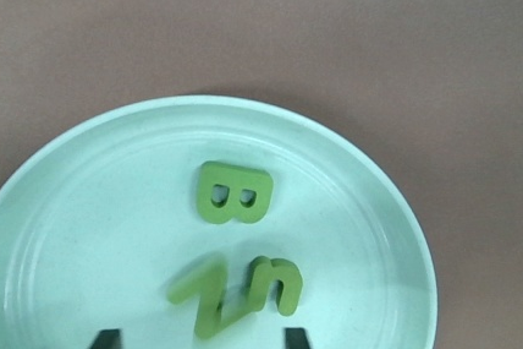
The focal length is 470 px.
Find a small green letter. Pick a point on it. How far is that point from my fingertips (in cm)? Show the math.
Where the fingertips would meet: pixel (202, 348), depth ≈ 16.4 cm
Small green letter: pixel (232, 191), depth ≈ 20.0 cm
Ahead = object depth − fingertip depth = 20.0 − 16.4 = 3.6 cm
Right of the fingertips ≈ 1.1 cm
Down from the fingertips ≈ -5.3 cm
Distance = √(ahead² + right² + down²) = √(3.6² + 1.1² + (-5.3)²) = 6.5 cm
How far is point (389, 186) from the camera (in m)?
0.187
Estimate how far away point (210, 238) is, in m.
0.212
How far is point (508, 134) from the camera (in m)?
0.214
